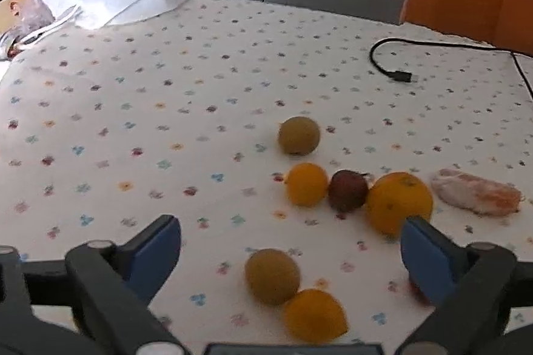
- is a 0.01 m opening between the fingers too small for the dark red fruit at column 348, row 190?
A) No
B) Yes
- B
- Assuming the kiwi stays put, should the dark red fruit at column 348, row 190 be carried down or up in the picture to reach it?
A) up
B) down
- B
